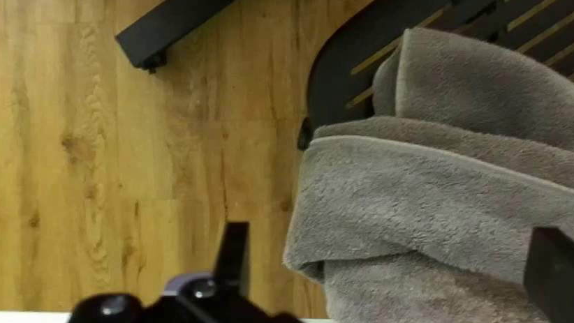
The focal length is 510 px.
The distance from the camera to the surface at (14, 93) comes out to 109 cm.
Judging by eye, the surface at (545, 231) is 15 cm from the camera.
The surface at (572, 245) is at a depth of 14 cm.
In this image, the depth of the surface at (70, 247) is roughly 107 cm.
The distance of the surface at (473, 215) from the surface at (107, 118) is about 87 cm.
